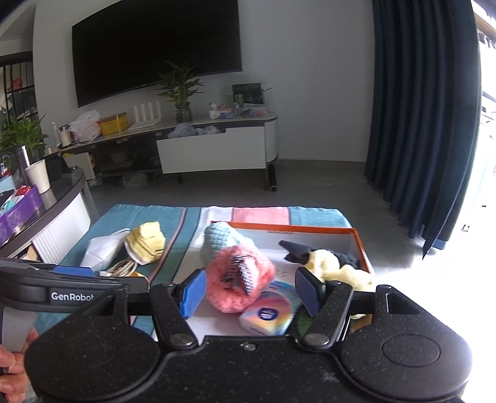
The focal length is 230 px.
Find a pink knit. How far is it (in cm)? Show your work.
Position in the image: (228, 300)
Opposite edges: (214, 259), (258, 296)
Size in pixels = √((258 − 214)² + (296 − 259)²) = 57 px
Actual size ≈ 6.3 cm
Distance from the camera = focal length × actual size / size in pixels = 230 × 6.3 / 57 = 25.4 cm
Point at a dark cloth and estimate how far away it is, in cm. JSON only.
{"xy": [298, 254], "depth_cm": 31.2}
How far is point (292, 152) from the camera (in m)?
1.578
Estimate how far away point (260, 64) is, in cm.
125.5
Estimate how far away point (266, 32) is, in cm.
112.6
